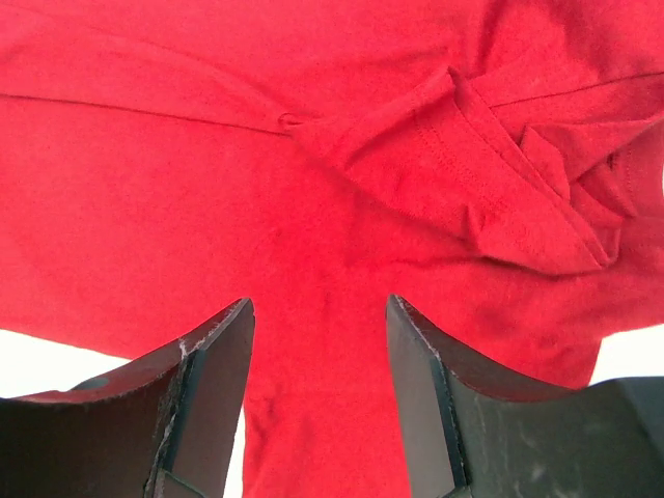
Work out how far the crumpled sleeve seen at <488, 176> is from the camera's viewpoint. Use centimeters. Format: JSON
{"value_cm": 22.5}
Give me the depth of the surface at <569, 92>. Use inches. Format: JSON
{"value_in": 8.5}
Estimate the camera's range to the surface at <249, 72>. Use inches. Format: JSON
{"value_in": 10.5}
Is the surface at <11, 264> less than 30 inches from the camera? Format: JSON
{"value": true}
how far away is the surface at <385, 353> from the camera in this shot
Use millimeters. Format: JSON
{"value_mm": 263}
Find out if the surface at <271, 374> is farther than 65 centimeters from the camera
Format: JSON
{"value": false}
